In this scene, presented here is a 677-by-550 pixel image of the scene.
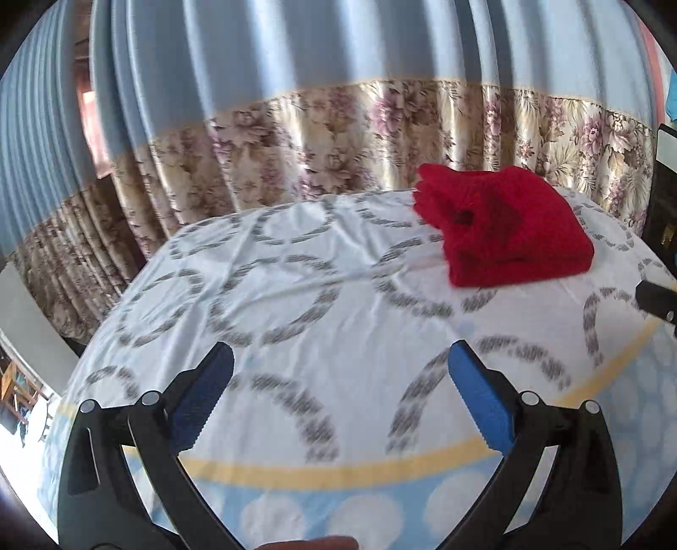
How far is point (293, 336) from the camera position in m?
0.25

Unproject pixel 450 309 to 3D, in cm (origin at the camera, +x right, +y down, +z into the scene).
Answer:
(11.2, 3.8, 24.3)

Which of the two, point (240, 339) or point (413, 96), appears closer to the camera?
point (240, 339)

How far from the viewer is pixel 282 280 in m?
0.32

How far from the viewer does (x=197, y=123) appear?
1.888 feet

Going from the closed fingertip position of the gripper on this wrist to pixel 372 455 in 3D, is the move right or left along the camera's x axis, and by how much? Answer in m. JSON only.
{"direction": "right", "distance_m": 0.024}

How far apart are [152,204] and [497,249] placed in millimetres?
942

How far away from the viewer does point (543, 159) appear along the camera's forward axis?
1.866ft

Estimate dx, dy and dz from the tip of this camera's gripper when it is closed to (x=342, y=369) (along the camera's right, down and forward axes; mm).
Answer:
(3, 48, 81)

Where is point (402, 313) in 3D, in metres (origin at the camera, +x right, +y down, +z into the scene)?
(0.063, 0.041, 0.252)

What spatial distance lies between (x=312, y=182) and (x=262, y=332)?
494mm

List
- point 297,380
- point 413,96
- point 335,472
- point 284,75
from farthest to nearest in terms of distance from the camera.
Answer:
point 413,96
point 284,75
point 297,380
point 335,472

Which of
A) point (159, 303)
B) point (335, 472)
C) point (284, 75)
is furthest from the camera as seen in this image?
point (284, 75)

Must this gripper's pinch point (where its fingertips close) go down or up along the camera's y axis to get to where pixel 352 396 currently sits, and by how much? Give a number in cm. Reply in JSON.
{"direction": "down", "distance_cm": 6.3}

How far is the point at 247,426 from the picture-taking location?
0.576 ft

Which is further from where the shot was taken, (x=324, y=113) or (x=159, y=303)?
(x=324, y=113)

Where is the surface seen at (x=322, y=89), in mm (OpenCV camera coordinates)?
(-40, -459, 542)

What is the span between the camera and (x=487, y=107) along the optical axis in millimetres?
495

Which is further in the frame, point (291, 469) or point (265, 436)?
point (265, 436)

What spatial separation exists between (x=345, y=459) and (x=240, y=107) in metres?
0.78

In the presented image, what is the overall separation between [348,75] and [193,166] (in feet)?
1.76

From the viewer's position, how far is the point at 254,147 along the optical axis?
67.7cm

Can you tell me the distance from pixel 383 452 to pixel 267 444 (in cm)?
8.6

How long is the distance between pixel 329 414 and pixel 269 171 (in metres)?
0.72

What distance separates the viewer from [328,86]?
543 mm

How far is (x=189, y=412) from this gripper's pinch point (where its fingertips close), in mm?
81

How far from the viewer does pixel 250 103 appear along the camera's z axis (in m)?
0.59
